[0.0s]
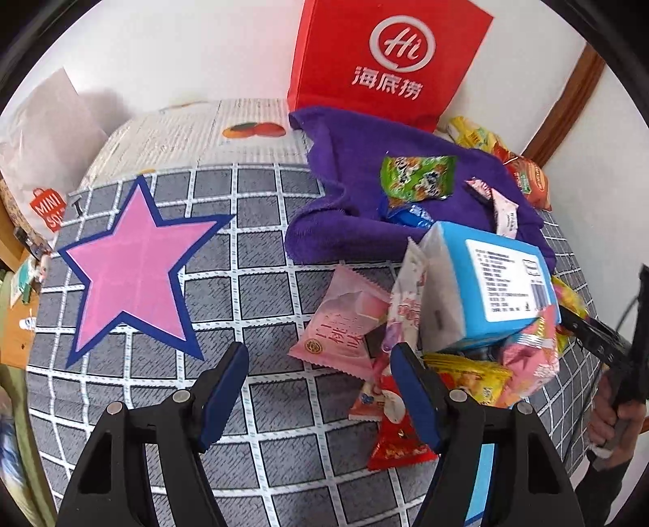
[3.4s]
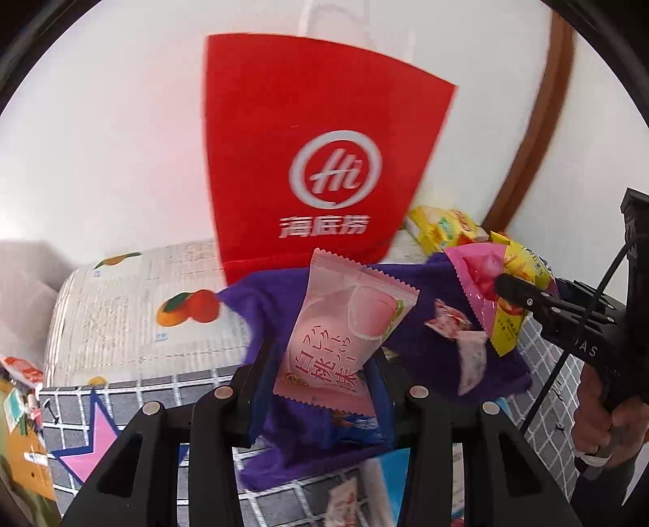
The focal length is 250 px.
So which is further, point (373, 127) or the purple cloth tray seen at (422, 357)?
the purple cloth tray seen at (422, 357)

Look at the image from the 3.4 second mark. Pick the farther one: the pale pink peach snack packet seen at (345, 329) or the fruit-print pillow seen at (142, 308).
the fruit-print pillow

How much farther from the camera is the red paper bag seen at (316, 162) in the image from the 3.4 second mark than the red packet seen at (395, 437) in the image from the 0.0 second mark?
6.8 centimetres

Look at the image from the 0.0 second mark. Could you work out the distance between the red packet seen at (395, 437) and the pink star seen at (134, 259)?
23.4 centimetres

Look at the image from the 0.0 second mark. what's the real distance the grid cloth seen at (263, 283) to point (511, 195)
40.0 centimetres

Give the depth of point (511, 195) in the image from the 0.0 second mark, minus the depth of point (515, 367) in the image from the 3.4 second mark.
5.8 centimetres

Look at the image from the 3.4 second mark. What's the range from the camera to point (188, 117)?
21.2 centimetres

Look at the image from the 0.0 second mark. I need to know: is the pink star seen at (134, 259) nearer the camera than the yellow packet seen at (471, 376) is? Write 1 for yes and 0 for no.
0

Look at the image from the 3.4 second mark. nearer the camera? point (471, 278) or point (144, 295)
point (471, 278)

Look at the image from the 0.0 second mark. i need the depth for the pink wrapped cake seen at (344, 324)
15.5 centimetres

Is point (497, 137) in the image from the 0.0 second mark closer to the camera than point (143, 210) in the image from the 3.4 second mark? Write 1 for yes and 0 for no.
0

